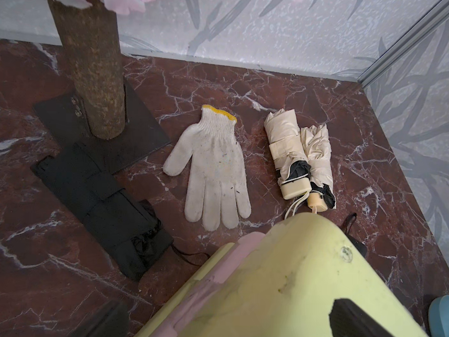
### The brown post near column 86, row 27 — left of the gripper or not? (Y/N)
Y

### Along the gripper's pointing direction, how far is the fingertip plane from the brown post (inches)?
about 6.2in

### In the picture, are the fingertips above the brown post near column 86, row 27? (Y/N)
N

